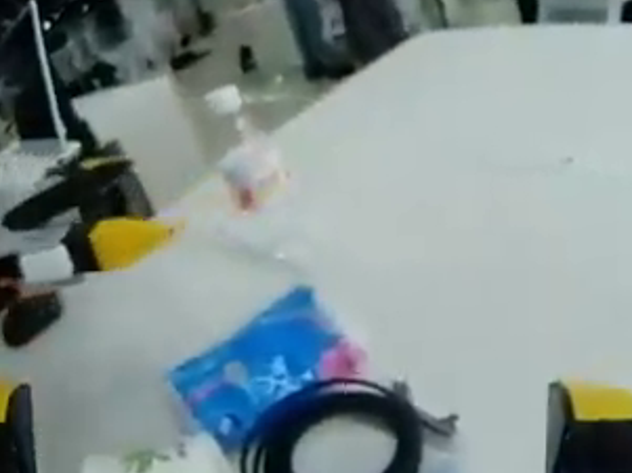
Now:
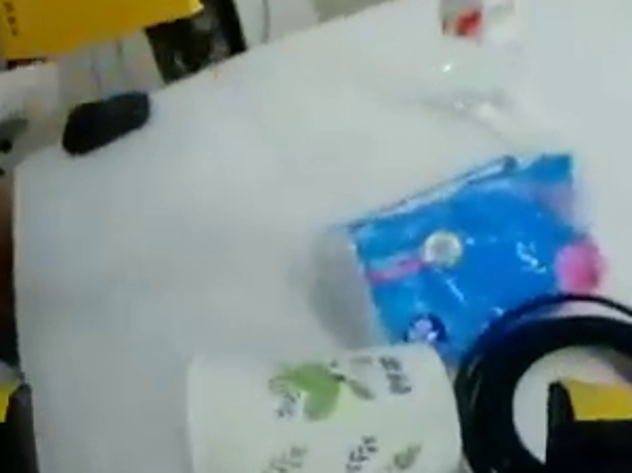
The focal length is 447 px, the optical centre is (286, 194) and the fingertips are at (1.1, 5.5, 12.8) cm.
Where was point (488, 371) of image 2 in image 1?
[264, 440]
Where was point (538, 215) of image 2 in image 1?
[304, 331]
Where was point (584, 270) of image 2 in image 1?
[341, 361]
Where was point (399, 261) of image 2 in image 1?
[207, 385]
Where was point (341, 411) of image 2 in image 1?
[154, 468]
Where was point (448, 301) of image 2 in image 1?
[242, 402]
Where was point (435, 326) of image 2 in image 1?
[233, 420]
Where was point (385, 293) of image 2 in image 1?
[199, 406]
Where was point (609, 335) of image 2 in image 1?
[350, 402]
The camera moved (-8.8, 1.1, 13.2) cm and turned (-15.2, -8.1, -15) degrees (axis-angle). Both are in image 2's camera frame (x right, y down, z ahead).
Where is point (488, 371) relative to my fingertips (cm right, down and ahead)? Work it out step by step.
In image 1: (264, 440)
Lens distortion: too large to triangulate
Estimated depth ≈ 16.2 cm
Right of the camera ≈ 8.4 cm
Down from the camera ≈ 7.3 cm
From the fingertips = (right, down, depth) − fingertips = (8.4, 7.3, 16.2) − (1.1, 5.5, 12.8) = (7.3, 1.8, 3.4) cm
If I closed now, would that point be between the fingertips? no
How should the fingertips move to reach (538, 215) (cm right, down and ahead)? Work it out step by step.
In image 1: (304, 331)
Lens distortion: too large to triangulate
Estimated depth ≈ 20.0 cm
Right of the camera ≈ 12.7 cm
Down from the camera ≈ 1.1 cm
From the fingertips = (right, down, depth) − fingertips = (12.7, 1.1, 20.0) − (1.1, 5.5, 12.8) = (11.6, -4.4, 7.2) cm
If I closed now, would that point be between the fingertips? no
